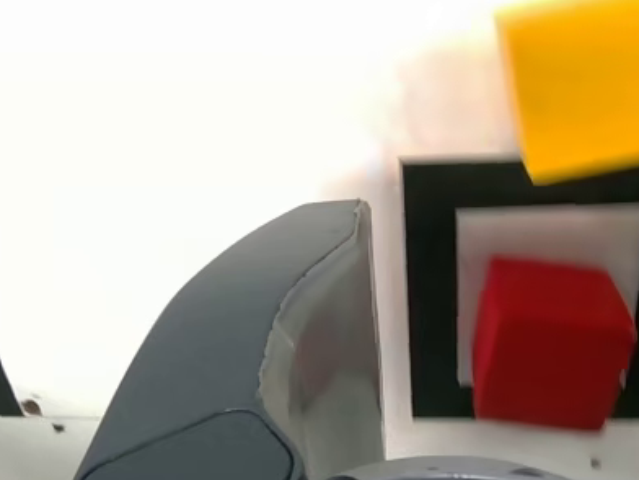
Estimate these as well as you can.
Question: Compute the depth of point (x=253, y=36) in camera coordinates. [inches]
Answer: 7.8 in

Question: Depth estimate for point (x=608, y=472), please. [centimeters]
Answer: 24.5 cm

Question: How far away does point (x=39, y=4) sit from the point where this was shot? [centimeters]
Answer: 20.6 cm

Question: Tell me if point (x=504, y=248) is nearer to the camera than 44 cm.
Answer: Yes

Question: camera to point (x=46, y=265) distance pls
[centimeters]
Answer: 24.7 cm

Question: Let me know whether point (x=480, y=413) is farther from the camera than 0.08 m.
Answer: Yes

